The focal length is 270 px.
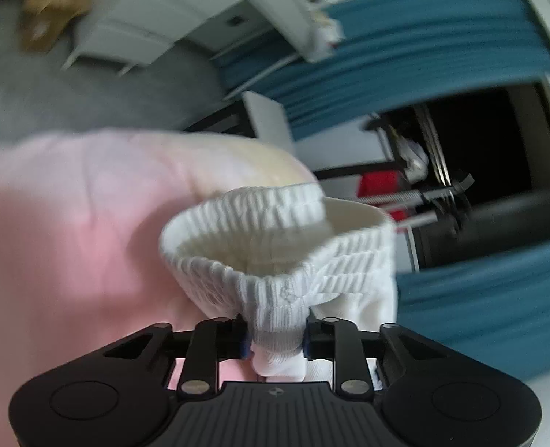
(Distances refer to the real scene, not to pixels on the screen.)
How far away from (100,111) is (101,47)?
0.278 meters

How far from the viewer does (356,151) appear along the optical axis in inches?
71.25

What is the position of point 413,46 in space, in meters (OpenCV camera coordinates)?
(0.941, -1.225, 1.382)

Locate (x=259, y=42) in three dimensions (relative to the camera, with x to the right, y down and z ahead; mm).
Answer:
(-113, -1374, 1717)

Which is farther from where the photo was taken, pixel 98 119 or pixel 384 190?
pixel 384 190

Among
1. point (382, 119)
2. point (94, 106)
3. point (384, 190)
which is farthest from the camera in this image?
point (382, 119)

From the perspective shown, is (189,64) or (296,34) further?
(189,64)

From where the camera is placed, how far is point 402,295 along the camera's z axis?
1.809 meters

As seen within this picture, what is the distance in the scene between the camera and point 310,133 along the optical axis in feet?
6.000

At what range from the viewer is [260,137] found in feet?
3.678

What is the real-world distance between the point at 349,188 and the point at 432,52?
3.895 ft

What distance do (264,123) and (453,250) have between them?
168.7 cm

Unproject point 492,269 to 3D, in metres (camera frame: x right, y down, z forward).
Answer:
(1.540, 0.295, 1.441)

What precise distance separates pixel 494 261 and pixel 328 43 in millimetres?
1859

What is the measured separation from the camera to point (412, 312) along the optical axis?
1.809m

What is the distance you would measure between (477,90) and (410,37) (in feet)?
2.137

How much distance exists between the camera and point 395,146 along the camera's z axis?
1.710 metres

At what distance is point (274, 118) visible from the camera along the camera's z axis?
130.7cm

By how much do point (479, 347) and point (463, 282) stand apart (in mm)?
686

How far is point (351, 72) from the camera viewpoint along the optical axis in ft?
5.300

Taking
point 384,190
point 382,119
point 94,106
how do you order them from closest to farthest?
point 94,106 → point 384,190 → point 382,119

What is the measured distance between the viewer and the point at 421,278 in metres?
1.715
